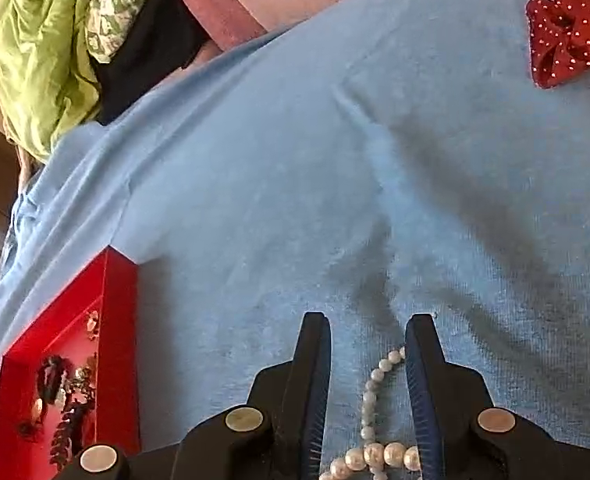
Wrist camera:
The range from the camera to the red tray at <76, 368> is 0.415 m.
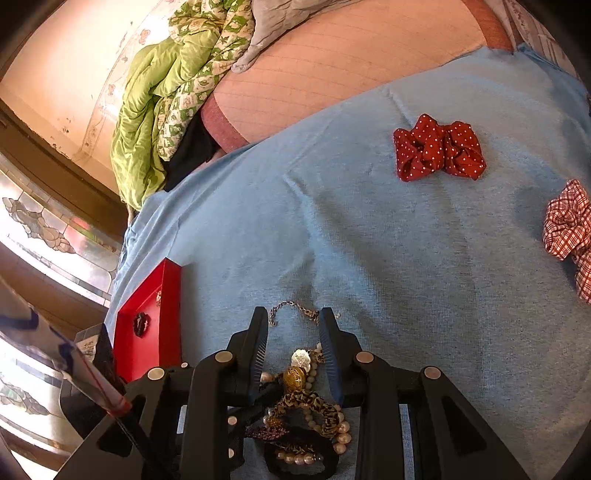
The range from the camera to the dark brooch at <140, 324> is 0.354 m.
